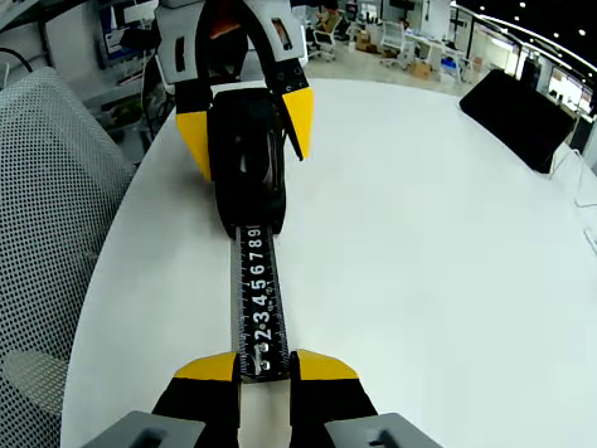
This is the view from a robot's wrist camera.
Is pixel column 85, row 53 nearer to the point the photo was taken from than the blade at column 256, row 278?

no

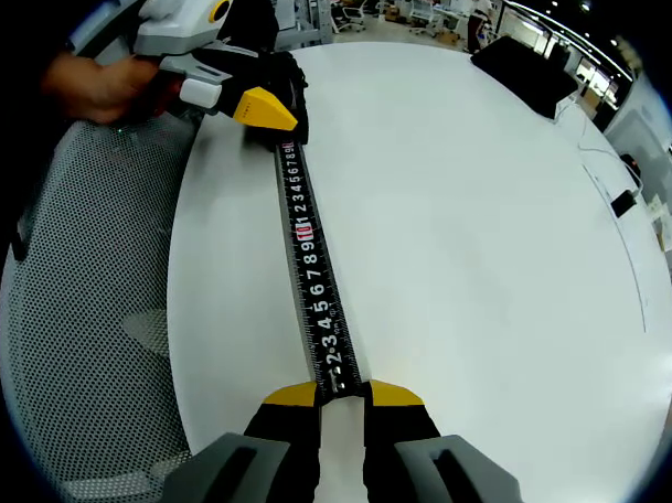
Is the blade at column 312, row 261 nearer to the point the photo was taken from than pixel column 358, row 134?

yes

